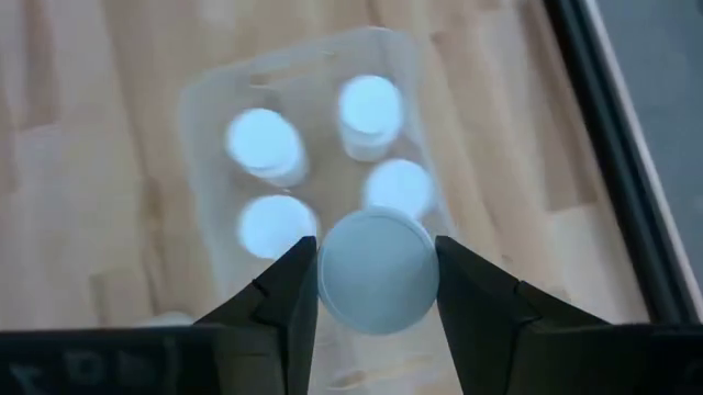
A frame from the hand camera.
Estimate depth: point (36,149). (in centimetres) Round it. 29
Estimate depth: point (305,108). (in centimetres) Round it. 29
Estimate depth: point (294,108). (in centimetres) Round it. 29
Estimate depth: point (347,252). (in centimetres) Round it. 10
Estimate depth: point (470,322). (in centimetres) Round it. 8
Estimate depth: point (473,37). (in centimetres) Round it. 29
